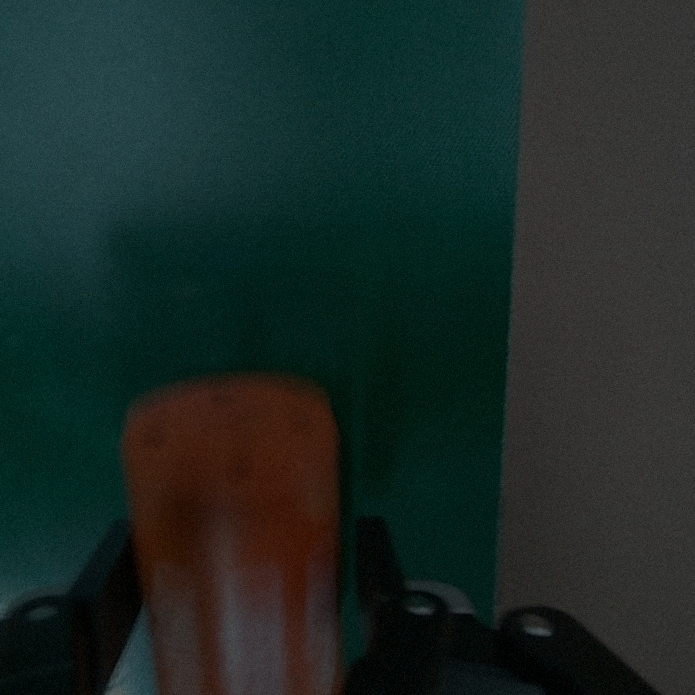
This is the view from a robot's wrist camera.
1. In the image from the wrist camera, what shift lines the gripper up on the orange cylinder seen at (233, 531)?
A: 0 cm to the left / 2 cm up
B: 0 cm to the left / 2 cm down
A
